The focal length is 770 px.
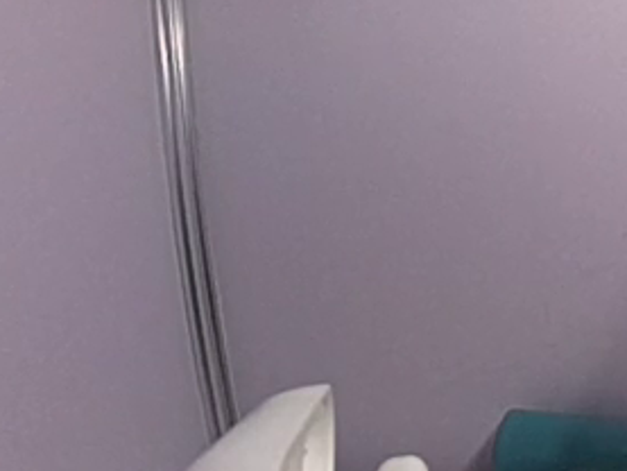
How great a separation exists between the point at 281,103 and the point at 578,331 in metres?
0.425

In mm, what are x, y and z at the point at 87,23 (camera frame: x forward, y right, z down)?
(840, -262, -241)

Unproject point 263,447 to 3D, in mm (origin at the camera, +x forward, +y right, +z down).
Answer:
(84, -6, 24)

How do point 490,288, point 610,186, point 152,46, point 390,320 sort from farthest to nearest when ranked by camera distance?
point 152,46 > point 390,320 > point 490,288 > point 610,186

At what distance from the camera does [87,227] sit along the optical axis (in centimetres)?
82.8

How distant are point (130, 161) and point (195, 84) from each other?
0.441ft

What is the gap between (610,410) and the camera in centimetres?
75.7

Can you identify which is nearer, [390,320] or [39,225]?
[39,225]

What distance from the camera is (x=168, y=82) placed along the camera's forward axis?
0.947 meters

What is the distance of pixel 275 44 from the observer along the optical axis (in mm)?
893

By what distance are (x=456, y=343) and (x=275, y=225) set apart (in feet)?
0.844

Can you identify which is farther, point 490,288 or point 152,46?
point 152,46

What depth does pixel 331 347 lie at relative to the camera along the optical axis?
0.908 m

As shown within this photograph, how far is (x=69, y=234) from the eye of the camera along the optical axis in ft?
2.645

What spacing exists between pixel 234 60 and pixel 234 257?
24.1cm

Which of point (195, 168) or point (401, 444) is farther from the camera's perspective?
point (195, 168)

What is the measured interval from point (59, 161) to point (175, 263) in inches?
8.68

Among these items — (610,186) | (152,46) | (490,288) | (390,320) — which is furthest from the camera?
(152,46)

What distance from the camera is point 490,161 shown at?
790 mm

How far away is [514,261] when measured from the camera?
78.9 centimetres

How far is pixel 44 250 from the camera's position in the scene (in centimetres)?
77.1

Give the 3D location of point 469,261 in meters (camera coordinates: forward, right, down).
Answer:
(0.813, 0.167, 0.028)

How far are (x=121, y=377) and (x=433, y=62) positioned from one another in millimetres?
491
